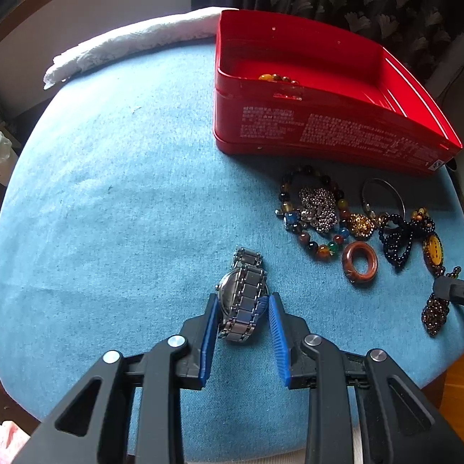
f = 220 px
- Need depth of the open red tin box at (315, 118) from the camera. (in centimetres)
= 12.2
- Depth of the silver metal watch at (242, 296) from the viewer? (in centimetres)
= 11.4
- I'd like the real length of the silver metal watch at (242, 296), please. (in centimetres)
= 5.7
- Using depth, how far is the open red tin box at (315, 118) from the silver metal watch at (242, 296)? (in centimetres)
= 12.1
